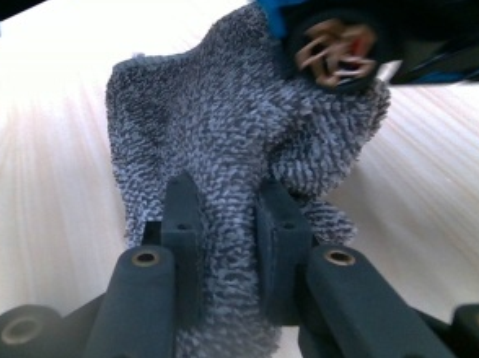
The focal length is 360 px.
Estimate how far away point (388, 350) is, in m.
0.045
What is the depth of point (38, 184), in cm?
22.9
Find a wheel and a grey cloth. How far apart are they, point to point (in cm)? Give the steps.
Wheel: at (341, 44), depth ≈ 7.9 cm
Grey cloth: at (237, 126), depth ≈ 8.8 cm
Offset across the image ≈ 2.8 cm
Depth offset = 8.8 − 7.9 = 0.9 cm
Distance = √(offset across the image² + depth offset²) = √(2.8² + 0.9²) = 2.9 cm
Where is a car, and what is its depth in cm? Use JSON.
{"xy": [458, 31], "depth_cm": 6.8}
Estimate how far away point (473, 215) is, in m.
0.151
